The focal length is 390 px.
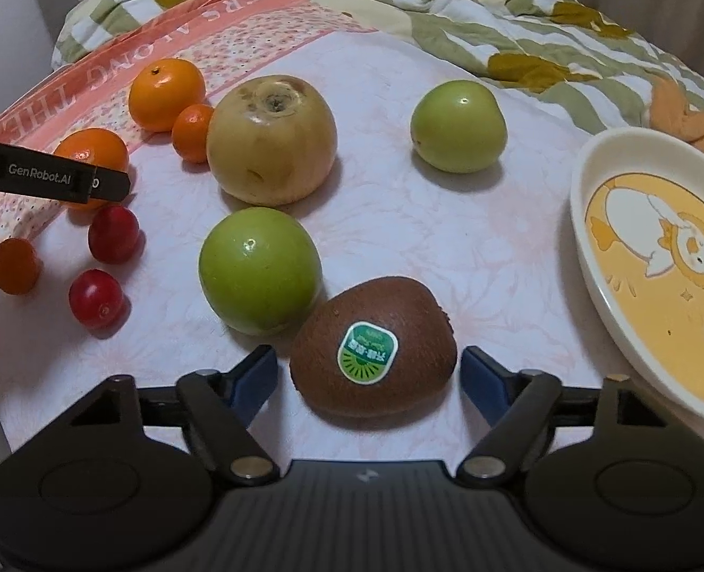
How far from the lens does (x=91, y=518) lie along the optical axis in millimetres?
40

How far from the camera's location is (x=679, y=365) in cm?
15.3

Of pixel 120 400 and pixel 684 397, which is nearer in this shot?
pixel 120 400

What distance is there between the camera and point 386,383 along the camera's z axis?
0.132 m

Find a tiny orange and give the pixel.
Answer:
(15, 265)

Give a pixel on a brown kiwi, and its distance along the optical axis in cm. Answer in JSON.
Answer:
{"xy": [372, 346], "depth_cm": 13.3}

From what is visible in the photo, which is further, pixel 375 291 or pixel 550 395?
pixel 375 291

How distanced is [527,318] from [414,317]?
7.5 centimetres

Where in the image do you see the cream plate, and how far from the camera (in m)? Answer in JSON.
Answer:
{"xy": [680, 277], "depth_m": 0.177}

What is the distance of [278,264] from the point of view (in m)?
0.146

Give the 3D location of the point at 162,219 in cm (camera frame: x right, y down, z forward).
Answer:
(-11.3, -3.8, 21.6)

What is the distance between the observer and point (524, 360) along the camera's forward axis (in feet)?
0.551

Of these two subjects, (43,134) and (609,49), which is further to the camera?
(609,49)

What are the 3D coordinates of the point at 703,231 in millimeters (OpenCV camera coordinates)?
(243, -32, 192)

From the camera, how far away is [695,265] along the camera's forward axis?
0.180 m

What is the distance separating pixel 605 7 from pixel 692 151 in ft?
3.848

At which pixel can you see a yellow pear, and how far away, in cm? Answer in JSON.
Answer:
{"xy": [270, 136], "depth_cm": 17.4}

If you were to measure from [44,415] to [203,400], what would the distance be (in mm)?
156

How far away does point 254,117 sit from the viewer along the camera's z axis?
0.172m

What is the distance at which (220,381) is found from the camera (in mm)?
107

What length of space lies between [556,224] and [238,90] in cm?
18.9
